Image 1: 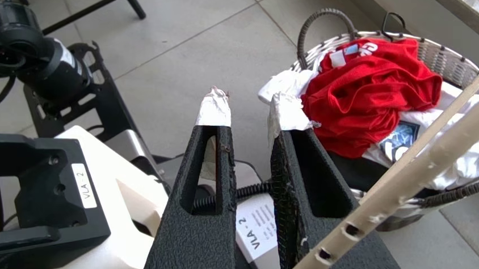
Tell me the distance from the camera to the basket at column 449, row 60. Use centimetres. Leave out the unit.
69.4

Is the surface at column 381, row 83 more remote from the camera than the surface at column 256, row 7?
no

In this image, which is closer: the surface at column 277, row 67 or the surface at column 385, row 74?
surface at column 385, row 74

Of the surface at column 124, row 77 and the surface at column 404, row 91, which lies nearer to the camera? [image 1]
surface at column 404, row 91

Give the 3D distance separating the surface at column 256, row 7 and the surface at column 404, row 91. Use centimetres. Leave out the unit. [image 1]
77.7

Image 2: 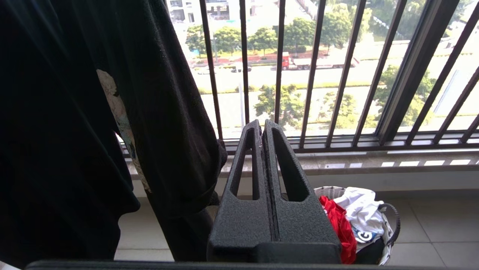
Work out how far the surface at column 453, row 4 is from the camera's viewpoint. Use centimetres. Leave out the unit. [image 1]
81.9

